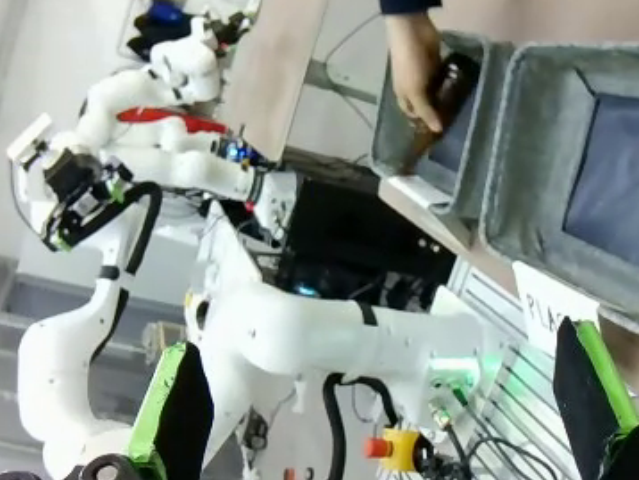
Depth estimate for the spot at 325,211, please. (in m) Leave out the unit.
2.076
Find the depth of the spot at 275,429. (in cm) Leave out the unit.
410.1
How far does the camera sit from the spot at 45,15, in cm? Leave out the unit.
528.1
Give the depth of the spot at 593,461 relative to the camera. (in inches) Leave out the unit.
4.4
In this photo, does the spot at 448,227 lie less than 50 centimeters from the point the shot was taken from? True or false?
false
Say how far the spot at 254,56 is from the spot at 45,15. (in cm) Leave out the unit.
375.9
